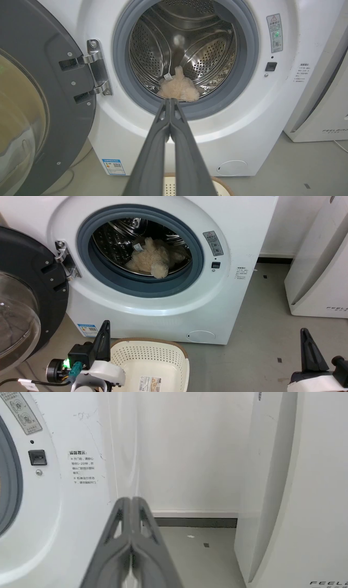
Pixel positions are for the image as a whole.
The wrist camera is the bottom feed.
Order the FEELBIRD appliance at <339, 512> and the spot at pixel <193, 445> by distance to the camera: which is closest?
The FEELBIRD appliance at <339, 512>.

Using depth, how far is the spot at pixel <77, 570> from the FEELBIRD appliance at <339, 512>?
494 mm.

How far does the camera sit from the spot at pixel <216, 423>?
826 mm.

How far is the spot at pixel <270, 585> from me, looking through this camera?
653 mm.

